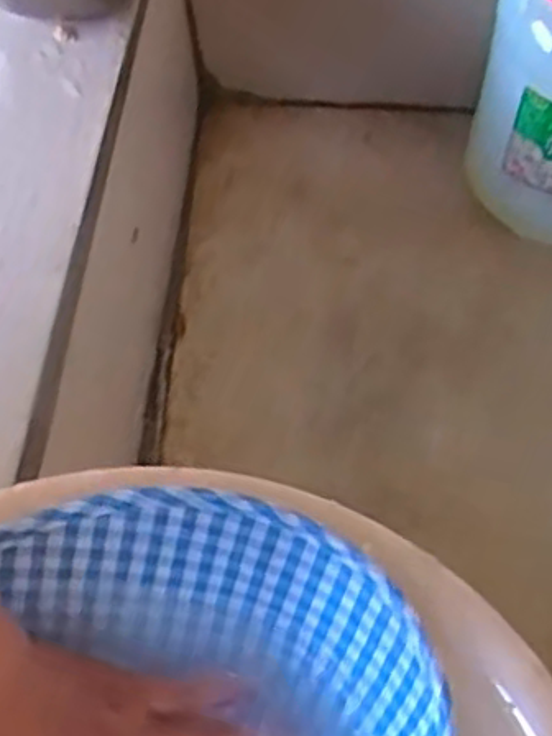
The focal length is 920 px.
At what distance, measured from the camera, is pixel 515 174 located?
818mm

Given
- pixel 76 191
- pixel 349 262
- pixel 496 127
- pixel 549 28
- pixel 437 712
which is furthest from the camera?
pixel 349 262

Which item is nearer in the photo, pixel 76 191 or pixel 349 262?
pixel 76 191

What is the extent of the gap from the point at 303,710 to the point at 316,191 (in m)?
0.659

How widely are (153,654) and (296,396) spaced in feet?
1.385

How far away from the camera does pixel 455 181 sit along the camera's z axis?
933 mm

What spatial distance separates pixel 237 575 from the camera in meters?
0.401

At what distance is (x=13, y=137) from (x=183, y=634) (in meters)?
0.397

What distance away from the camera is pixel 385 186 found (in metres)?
0.957

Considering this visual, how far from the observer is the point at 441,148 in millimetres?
951

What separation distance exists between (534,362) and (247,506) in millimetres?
509

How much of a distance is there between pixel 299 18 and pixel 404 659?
739 millimetres

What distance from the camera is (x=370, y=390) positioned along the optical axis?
823mm

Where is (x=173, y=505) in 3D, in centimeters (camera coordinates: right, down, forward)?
(-4.2, 5.7, 38.0)

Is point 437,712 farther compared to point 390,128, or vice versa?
point 390,128

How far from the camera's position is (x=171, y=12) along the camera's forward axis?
2.798 feet

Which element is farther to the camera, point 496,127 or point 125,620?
point 496,127

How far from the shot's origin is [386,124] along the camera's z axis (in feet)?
3.203

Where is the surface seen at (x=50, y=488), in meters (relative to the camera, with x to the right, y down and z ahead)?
(-0.095, 0.051, 0.389)

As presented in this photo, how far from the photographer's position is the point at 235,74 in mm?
1036

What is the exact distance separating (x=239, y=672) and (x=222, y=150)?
0.670 metres

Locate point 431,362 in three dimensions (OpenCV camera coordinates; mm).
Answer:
(143, -5, 839)

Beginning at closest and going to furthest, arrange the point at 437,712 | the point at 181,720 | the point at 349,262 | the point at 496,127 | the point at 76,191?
1. the point at 437,712
2. the point at 181,720
3. the point at 76,191
4. the point at 496,127
5. the point at 349,262
